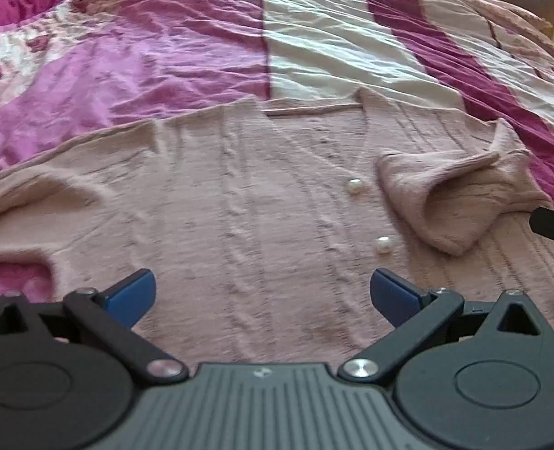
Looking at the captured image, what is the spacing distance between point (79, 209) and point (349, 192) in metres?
0.232

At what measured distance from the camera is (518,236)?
256 mm

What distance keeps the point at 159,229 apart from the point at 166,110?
20.0cm

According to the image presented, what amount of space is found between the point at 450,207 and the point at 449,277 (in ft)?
0.219

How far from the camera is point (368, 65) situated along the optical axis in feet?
1.594

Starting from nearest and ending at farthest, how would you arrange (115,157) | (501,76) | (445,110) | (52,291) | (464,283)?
(52,291) < (464,283) < (115,157) < (445,110) < (501,76)

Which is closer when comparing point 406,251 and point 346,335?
point 346,335

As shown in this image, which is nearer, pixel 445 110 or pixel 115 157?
pixel 115 157

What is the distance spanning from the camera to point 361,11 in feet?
2.304

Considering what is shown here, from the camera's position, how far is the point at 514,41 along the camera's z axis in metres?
0.700

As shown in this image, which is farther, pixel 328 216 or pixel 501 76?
pixel 501 76

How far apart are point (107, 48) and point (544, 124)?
804mm

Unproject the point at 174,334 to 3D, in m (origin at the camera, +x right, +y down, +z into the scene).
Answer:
(-0.061, 0.068, 0.190)

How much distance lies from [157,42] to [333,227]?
524 millimetres

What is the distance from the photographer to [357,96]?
405 mm

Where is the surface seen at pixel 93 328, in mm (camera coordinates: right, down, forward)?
(-45, 27, 71)

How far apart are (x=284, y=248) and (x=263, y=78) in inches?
11.51

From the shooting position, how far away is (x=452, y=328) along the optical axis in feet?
0.282

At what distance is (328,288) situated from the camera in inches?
8.68

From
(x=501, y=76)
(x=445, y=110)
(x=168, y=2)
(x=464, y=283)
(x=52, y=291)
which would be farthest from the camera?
(x=168, y=2)

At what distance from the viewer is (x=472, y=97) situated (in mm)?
458

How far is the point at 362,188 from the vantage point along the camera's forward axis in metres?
0.286

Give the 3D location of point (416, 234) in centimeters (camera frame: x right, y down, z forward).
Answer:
(11.2, 1.0, 25.3)
